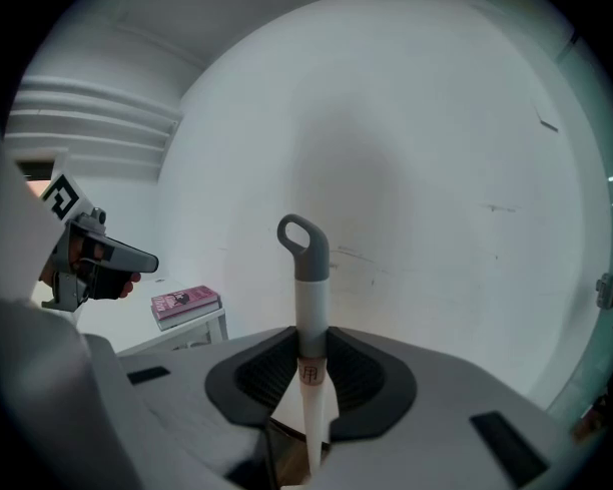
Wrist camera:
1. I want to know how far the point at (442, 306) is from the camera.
about 23.2 cm
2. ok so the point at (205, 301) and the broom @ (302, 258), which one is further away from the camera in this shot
the point at (205, 301)
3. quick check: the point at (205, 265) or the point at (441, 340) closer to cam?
the point at (441, 340)
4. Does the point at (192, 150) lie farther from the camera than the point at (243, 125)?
yes
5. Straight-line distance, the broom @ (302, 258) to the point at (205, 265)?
about 68.1 cm
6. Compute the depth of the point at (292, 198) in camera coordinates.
about 37.7 cm
